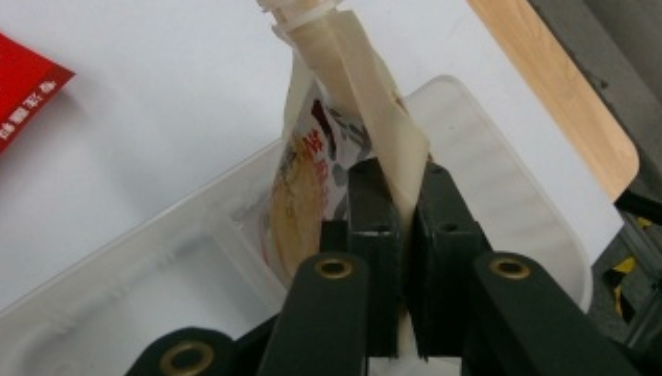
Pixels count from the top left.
Seen from the camera, pixel (512,207) lies at a depth of 222 millimeters.
The distance between the lens and pixel (514,166) is 210 millimeters.
Along the camera's viewing axis, pixel (364,63) is 85 millimeters out.
A string stretched from pixel (333,293) to pixel (514,166) would measure 171 millimeters.
Weighing pixel (166,299) against pixel (512,65) for camera distance, the nearer is pixel (166,299).
From where the picture was taken, pixel (333,293) is about 65 millimeters away.
